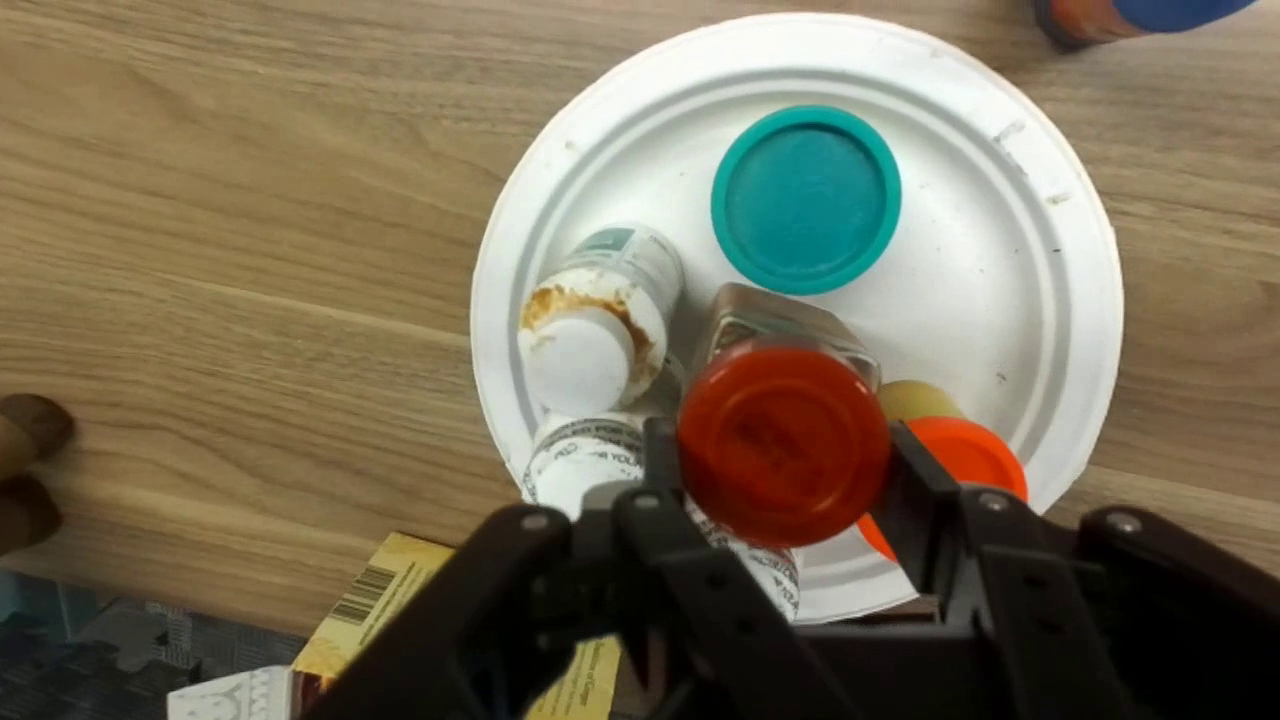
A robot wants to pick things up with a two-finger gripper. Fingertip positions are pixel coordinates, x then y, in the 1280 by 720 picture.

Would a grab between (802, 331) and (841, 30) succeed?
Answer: Yes

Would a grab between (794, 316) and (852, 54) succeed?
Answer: Yes

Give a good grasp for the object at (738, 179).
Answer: [[713, 105], [862, 282]]

